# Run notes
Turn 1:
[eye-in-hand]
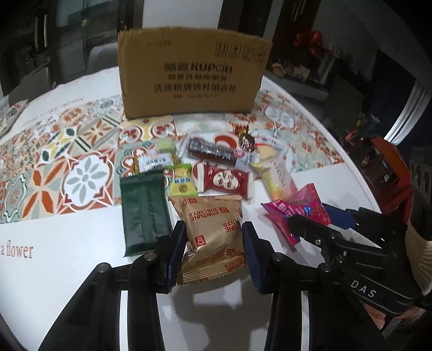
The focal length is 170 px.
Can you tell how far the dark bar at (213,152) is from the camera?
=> 20.2 centimeters.
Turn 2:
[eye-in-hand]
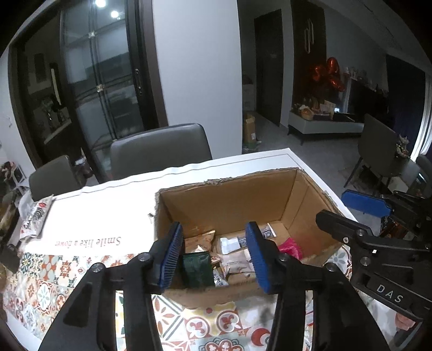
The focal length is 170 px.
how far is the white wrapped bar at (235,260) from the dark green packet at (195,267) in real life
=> 7.8 centimeters.
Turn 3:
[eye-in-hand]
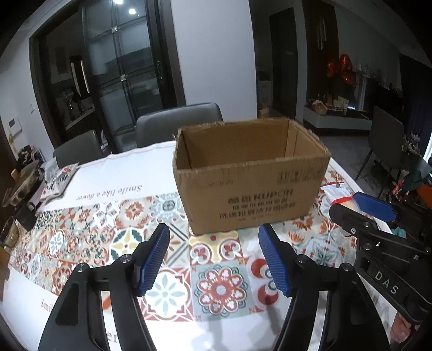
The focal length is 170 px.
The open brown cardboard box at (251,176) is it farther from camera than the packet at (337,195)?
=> Yes.
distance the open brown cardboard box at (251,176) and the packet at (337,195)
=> 11.0 centimeters.
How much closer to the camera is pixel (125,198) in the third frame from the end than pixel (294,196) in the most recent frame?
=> 9.2 centimeters.
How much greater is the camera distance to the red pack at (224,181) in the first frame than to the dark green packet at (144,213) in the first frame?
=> 2.7 centimeters.
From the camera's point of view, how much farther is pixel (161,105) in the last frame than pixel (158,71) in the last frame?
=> 22.6 centimeters.
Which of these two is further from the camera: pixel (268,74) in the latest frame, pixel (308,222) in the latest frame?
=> Pixel (268,74) in the latest frame.
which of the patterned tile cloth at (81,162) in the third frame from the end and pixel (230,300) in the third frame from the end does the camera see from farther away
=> The patterned tile cloth at (81,162) in the third frame from the end.
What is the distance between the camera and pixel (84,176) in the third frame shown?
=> 52.6 centimeters.
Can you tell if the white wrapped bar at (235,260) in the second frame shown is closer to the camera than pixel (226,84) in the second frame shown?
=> Yes.
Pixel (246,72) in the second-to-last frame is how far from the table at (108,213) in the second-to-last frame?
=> 357.6 centimeters.
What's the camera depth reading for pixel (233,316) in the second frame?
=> 21.1 centimeters.
